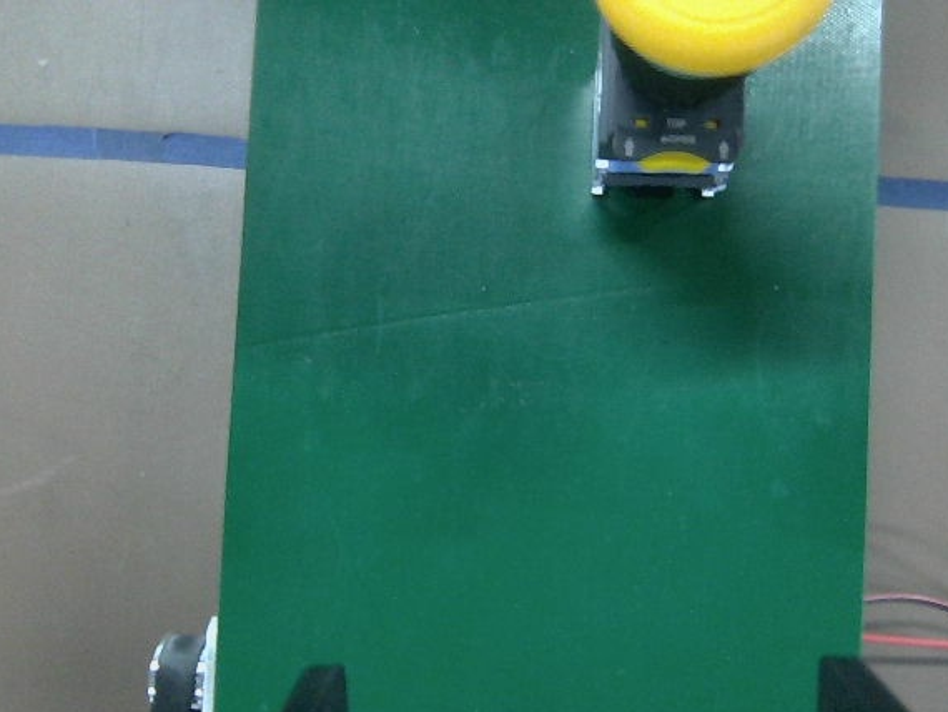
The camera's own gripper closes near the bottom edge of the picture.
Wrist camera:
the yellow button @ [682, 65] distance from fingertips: 11.8 cm
